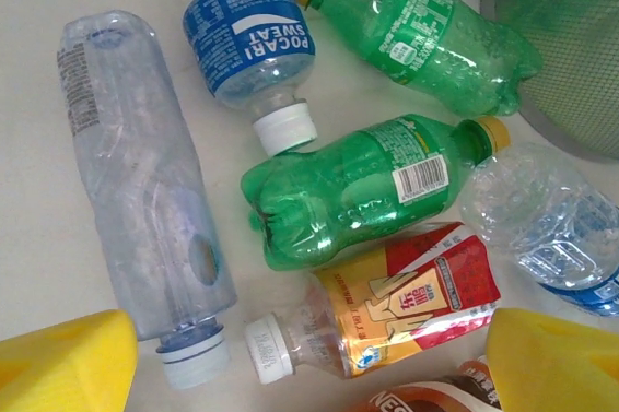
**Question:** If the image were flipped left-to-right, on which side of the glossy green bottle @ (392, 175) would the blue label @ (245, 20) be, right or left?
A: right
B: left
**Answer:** A

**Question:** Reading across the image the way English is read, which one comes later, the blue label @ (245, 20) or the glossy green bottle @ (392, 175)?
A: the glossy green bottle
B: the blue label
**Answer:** A

